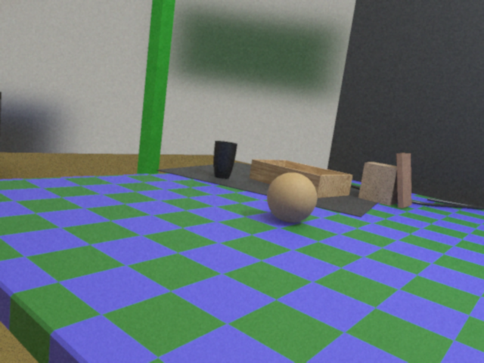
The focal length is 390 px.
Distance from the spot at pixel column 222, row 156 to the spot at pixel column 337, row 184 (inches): 9.1 inches
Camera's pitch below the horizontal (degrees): 9 degrees
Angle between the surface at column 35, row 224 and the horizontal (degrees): 0 degrees
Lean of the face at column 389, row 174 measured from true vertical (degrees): 0 degrees
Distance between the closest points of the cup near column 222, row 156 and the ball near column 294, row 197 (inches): 9.7 inches
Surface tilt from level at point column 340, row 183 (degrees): 90 degrees
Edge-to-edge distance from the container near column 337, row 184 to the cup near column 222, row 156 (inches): 1.8 inches
